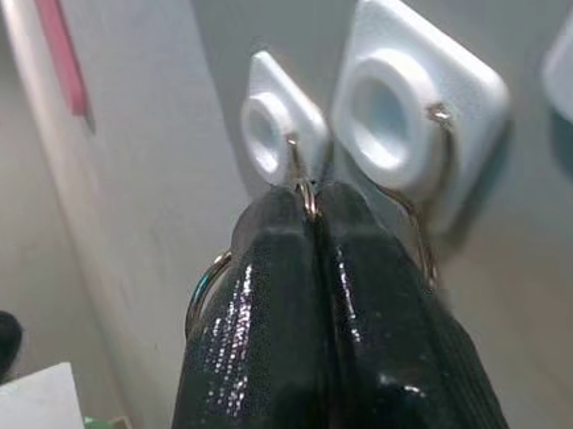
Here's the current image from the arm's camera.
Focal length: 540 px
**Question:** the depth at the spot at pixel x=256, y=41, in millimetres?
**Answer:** 181 mm.

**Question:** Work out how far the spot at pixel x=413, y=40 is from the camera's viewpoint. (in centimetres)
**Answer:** 10.7 cm.

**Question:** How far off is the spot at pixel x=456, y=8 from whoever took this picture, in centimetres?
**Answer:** 10.3 cm.

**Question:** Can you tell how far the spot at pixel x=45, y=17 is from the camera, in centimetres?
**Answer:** 56.5 cm.

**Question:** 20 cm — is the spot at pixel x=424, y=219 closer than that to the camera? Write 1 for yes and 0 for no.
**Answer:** 1

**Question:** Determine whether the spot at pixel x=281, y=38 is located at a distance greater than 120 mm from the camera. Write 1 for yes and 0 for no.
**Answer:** 1

